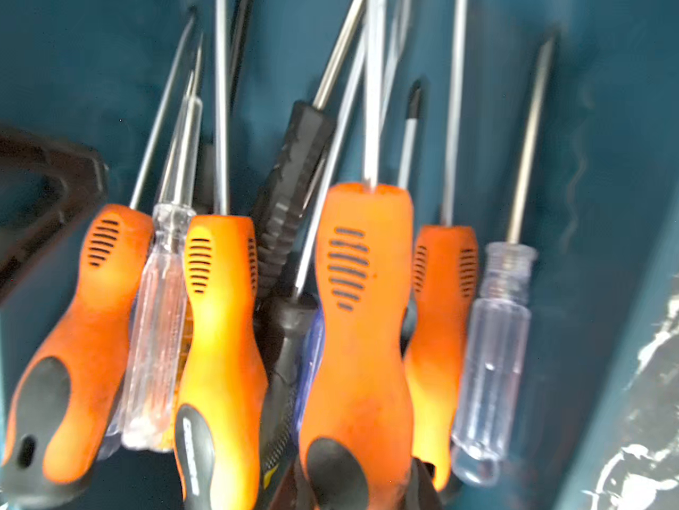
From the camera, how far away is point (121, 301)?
11.6 cm

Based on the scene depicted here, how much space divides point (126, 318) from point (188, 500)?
0.055 m

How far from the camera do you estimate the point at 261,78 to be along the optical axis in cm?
13.7

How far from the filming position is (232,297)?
0.363ft

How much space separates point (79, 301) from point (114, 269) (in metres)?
0.014

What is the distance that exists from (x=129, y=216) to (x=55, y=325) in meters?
0.039

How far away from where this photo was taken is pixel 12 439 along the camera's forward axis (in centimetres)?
10.4

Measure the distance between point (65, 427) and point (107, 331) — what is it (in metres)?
0.026

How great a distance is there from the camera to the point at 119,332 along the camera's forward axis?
11.6 centimetres

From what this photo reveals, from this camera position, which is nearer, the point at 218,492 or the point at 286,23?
the point at 218,492

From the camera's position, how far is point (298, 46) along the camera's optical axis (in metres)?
0.133

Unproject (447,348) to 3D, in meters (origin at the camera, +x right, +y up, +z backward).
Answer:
(0.034, -0.028, -0.110)

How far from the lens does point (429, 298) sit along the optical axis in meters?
0.112

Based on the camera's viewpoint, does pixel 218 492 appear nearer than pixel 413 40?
Yes

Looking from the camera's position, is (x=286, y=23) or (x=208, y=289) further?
(x=286, y=23)

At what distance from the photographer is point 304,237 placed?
13.5 centimetres

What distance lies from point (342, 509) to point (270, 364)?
64 mm

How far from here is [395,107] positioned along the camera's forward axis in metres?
0.132

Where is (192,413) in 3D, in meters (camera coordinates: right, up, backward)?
(-0.043, -0.043, -0.106)

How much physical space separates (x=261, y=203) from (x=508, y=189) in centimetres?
9.1

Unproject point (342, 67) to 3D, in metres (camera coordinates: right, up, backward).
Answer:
(0.002, 0.063, -0.132)
